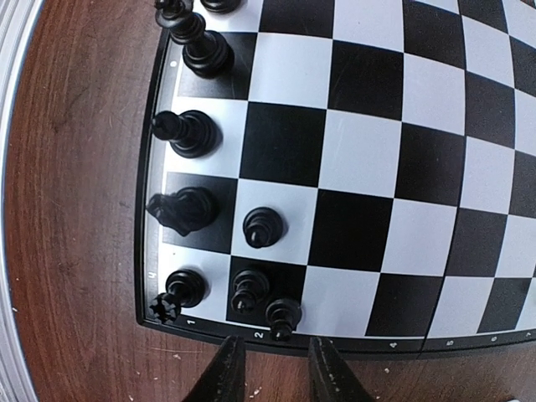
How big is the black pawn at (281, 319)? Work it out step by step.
Physical span: about 1.4 cm
Edge pixels: (265, 319), (300, 319)
Apparent span = 300 - 265 = 35 px
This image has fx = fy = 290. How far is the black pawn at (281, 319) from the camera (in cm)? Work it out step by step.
Distance from the camera = focal length * physical span / apparent span = 290 * 1.4 / 35 = 11.6 cm
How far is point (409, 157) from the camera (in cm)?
10.6
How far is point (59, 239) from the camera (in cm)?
14.0
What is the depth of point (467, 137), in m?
0.103
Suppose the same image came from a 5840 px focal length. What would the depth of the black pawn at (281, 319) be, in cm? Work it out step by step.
Distance from the camera = focal length * physical span / apparent span = 5840 * 1.4 / 35 = 233.6 cm
